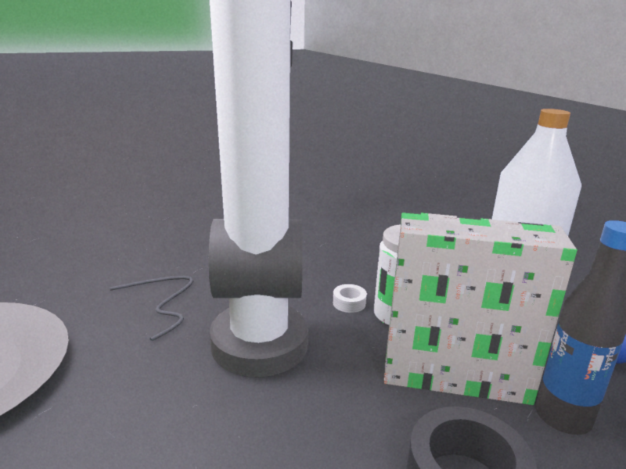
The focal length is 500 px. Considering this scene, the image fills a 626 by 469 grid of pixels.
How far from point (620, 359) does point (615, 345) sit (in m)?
0.165

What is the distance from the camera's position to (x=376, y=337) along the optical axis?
0.683 m

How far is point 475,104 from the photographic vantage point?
7.775ft

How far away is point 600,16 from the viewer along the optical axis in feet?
7.733

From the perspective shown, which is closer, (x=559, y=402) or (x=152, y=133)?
(x=559, y=402)

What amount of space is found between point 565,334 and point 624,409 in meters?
0.154

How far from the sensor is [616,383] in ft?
2.006

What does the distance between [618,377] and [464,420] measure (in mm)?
269

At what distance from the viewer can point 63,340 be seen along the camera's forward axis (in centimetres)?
62.6

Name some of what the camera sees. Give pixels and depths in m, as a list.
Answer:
- box (476, 305): 0.534 m
- bottle (587, 340): 0.490 m

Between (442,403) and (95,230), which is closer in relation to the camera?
(442,403)

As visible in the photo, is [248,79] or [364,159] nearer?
[248,79]

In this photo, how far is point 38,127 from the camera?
1.722m

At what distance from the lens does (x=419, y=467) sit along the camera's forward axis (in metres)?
0.434

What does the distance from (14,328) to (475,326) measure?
586 millimetres

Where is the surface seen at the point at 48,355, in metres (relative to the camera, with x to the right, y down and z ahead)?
(-0.323, 0.147, 0.608)

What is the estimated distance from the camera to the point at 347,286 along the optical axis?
2.516 feet

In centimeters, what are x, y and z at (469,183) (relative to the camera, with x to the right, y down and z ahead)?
(40.6, -13.3, 129.6)
